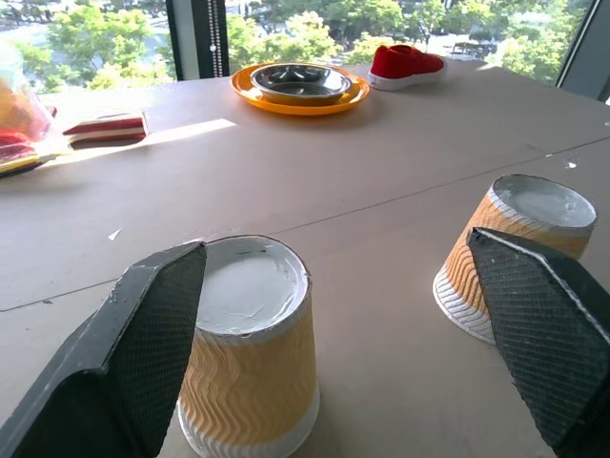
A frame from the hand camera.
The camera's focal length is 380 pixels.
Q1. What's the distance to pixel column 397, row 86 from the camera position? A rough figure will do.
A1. It's about 24 in away.

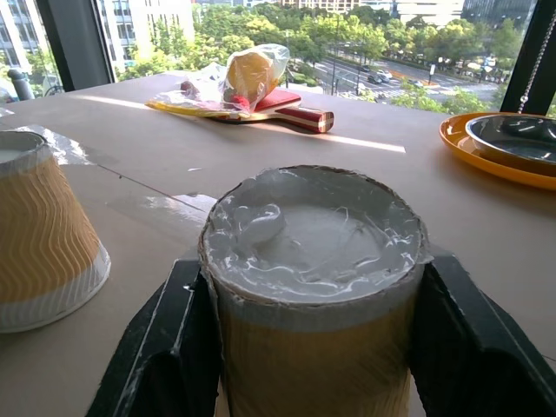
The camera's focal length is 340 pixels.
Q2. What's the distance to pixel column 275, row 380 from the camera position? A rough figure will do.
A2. It's about 3 in away.

